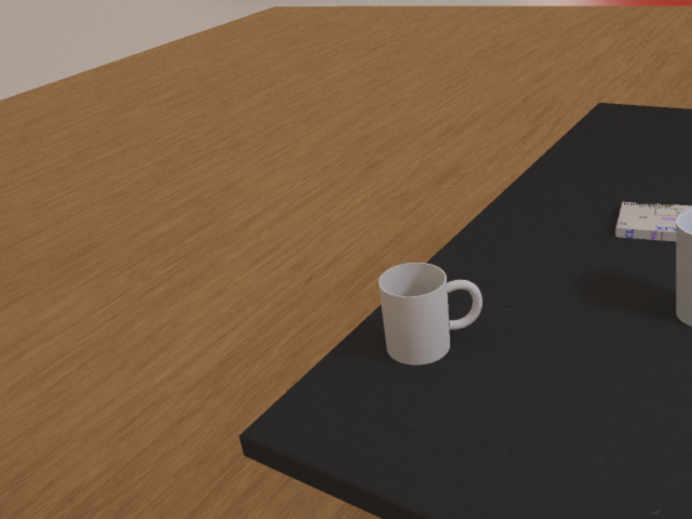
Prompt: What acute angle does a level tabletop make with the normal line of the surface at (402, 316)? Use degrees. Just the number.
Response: 1

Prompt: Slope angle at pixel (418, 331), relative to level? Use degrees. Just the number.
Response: 89

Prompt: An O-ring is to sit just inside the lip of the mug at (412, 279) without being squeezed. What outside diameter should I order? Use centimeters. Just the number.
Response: 6.7

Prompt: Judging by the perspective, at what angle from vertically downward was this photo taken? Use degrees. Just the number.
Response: 62

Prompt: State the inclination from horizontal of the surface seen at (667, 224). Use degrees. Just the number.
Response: 0

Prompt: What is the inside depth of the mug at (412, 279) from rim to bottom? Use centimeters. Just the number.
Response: 8.0

